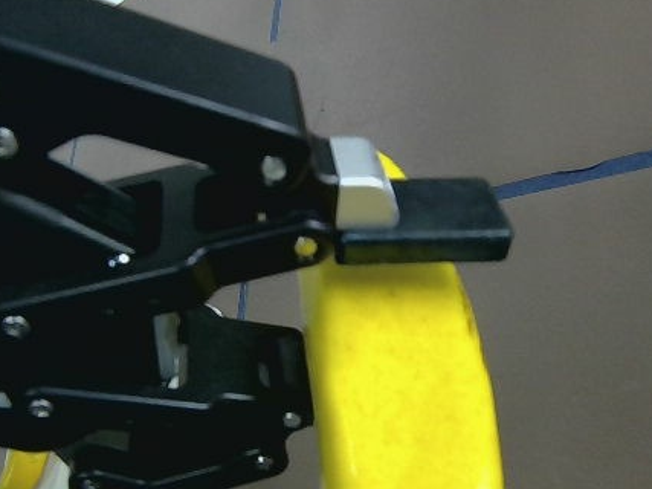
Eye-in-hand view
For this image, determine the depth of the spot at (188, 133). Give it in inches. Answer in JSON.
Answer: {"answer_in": 5}
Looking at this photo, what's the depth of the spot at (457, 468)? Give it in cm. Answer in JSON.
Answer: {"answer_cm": 12}
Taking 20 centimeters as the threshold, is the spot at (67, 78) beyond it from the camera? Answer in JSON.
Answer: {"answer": false}
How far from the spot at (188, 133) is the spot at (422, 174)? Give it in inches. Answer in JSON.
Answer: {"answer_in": 15}
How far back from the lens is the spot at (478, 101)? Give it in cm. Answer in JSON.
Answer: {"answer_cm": 47}
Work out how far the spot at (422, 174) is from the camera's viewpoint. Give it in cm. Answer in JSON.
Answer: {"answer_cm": 49}
